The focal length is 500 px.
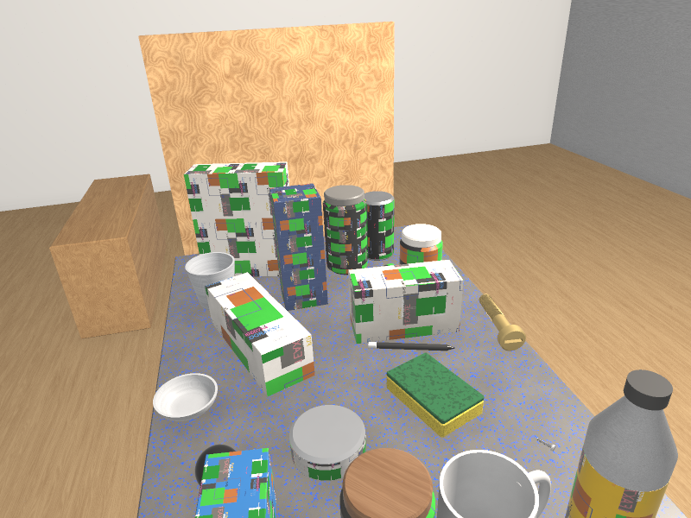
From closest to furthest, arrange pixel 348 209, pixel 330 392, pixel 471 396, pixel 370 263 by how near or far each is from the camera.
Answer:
1. pixel 471 396
2. pixel 330 392
3. pixel 348 209
4. pixel 370 263

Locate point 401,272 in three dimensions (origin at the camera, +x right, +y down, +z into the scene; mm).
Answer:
(83, 20, 751)

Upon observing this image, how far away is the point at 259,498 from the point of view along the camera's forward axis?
1.448ft

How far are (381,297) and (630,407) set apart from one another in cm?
38.1

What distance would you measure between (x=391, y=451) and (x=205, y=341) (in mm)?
443

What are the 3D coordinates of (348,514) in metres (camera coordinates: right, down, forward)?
(0.002, 0.193, 0.380)

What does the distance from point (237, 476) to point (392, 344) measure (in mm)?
328

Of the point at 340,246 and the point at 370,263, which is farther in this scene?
the point at 370,263

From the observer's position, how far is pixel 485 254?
248.4 cm

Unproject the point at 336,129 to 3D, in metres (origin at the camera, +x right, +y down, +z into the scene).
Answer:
(-0.022, -0.313, 1.214)

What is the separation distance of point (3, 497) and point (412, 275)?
1345 mm

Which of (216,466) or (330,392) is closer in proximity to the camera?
(216,466)

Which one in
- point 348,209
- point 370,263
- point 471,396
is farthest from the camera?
point 370,263

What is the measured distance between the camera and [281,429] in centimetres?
61.0

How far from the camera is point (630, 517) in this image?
400mm

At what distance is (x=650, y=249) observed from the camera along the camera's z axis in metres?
2.456

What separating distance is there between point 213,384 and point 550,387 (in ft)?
1.437

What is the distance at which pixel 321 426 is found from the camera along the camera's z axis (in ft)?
1.852

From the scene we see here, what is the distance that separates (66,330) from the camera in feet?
6.715

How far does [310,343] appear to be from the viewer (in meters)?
0.666

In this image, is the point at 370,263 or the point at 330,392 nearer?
the point at 330,392

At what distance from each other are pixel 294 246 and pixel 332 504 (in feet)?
1.276

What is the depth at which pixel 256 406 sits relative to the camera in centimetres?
64.6
